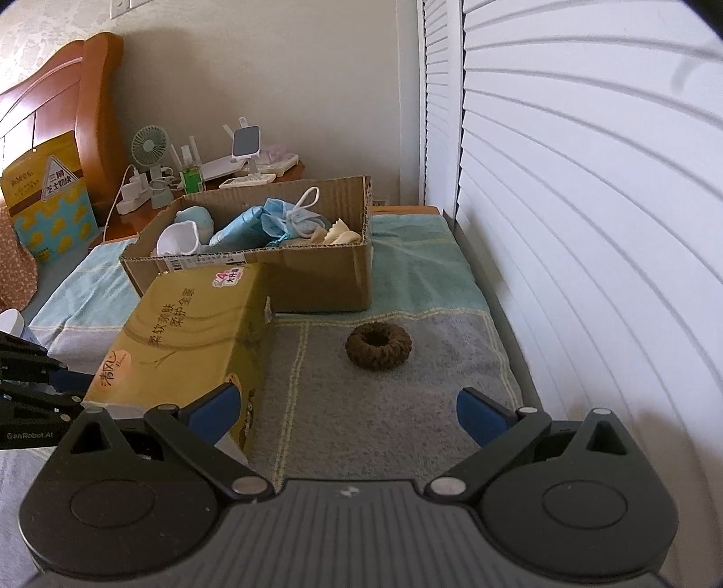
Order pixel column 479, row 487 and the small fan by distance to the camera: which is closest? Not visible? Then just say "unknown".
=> pixel column 479, row 487
